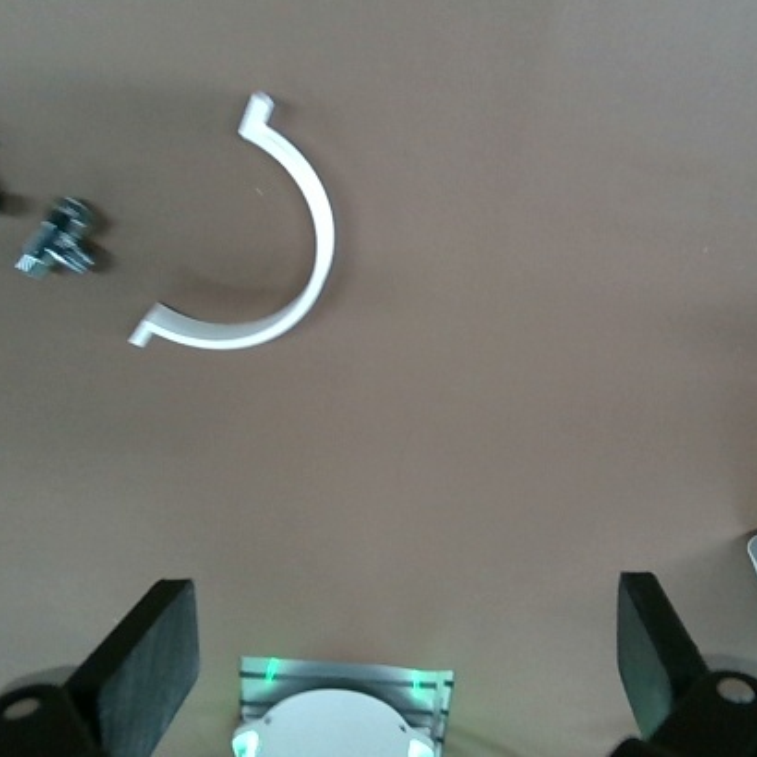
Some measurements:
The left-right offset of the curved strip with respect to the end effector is nineteen centimetres to the left.
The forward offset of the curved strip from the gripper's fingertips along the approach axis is thirty-four centimetres.
